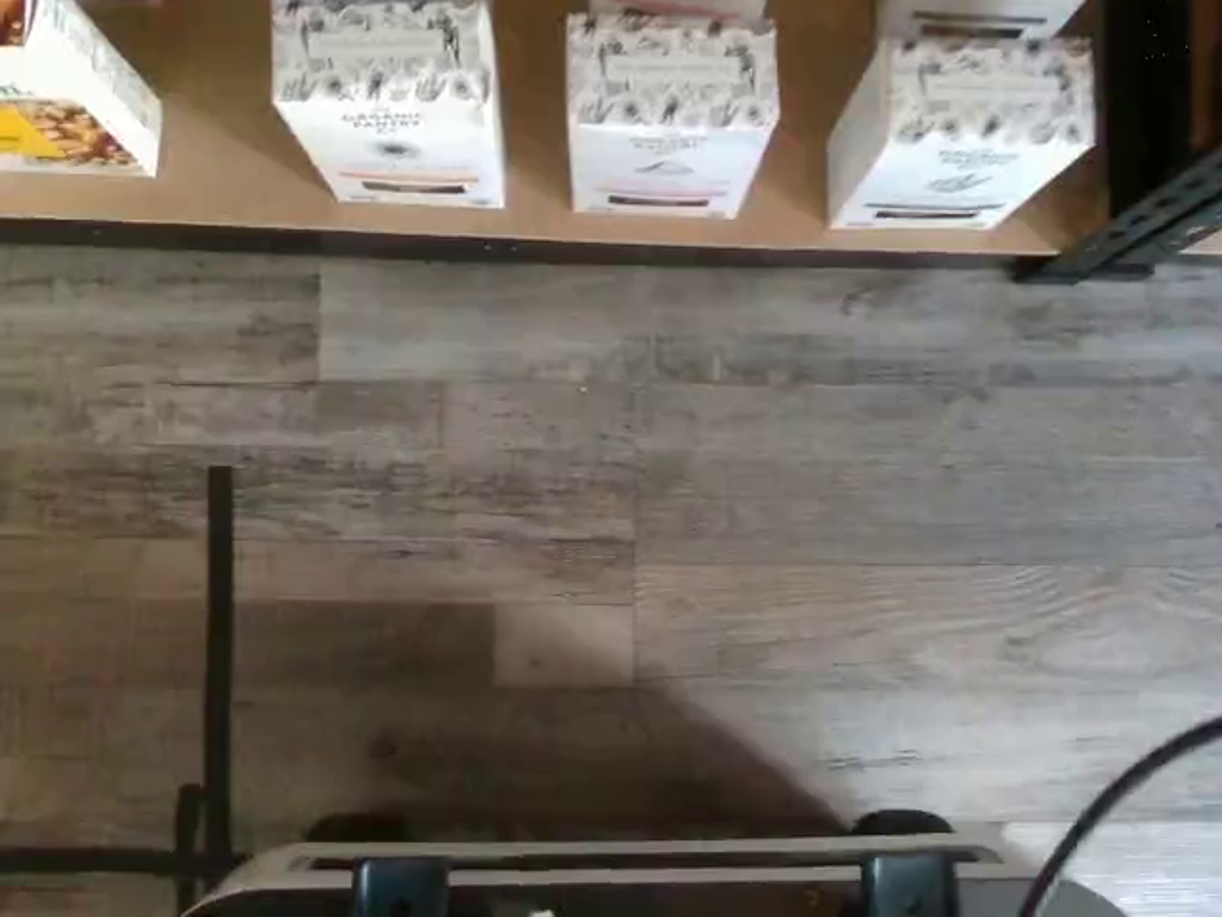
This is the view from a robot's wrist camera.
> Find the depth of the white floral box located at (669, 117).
Maybe 66.4 cm.
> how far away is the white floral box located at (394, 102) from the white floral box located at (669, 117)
About 15.8 cm, straight-line.
